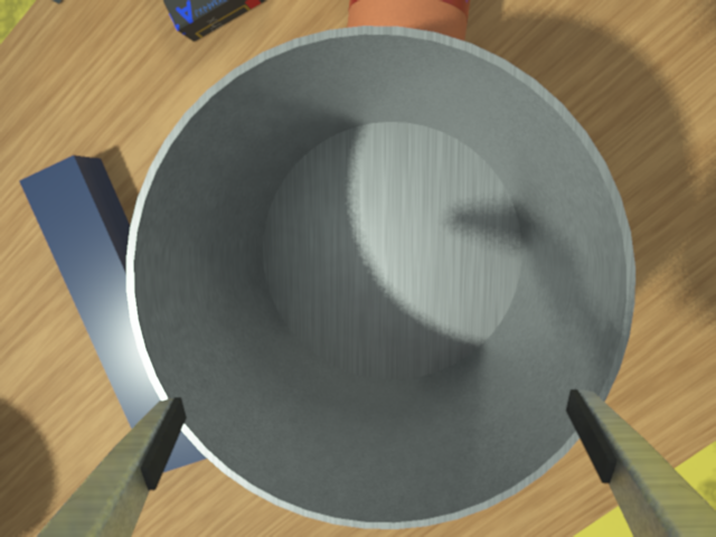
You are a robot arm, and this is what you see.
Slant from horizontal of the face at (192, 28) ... 89 degrees
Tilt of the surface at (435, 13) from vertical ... 61 degrees
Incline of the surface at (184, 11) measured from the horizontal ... 0 degrees
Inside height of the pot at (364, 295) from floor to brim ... 3.6in
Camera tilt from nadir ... 11 degrees
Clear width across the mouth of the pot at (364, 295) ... 5.1in
